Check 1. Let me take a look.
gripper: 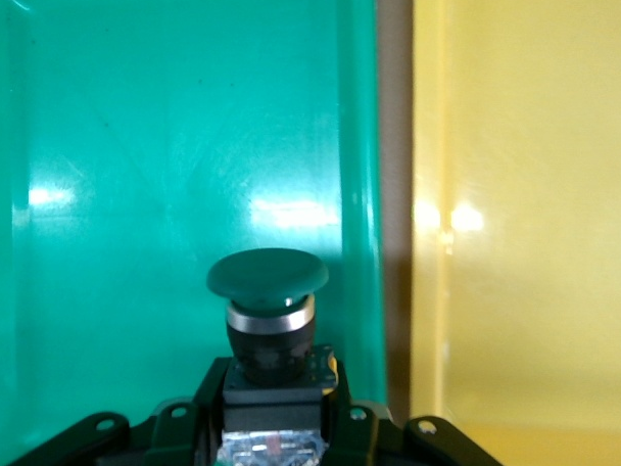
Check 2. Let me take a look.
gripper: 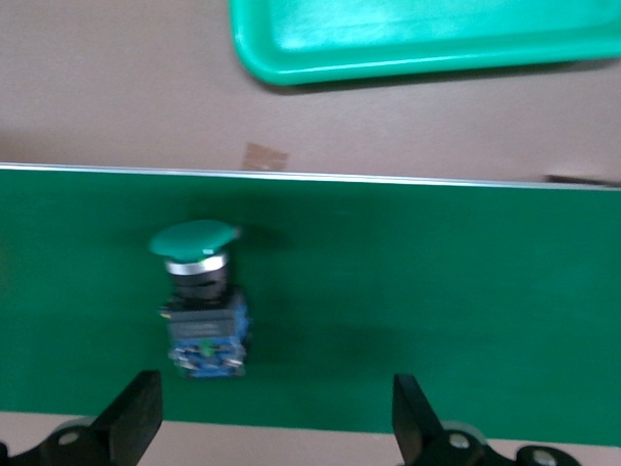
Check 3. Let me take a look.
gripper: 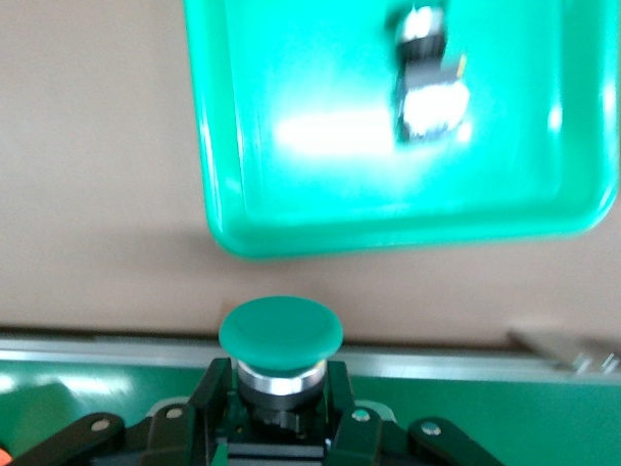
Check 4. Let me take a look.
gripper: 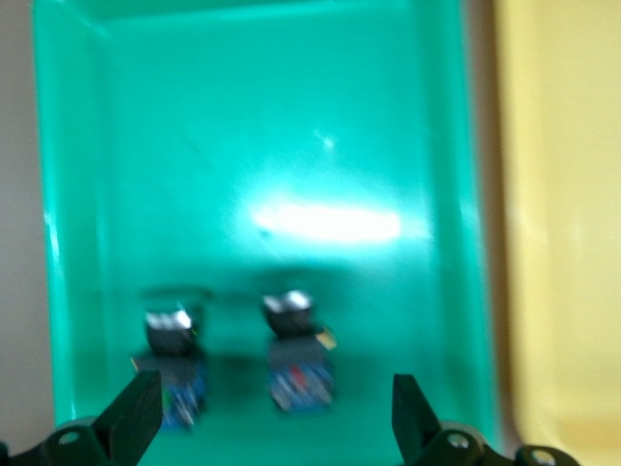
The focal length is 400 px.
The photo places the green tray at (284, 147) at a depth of 25.2cm.
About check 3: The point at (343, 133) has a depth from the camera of 26.5cm.
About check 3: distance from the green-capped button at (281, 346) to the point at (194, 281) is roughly 17.7cm
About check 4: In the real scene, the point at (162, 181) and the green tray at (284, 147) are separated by 8.2cm, point to point.
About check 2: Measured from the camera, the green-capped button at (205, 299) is 18.5cm away.
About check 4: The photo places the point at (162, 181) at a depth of 25.2cm.
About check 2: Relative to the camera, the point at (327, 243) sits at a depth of 20.5cm.
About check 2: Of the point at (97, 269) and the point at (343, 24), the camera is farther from the point at (343, 24).
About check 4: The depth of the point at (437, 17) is 24.2cm.
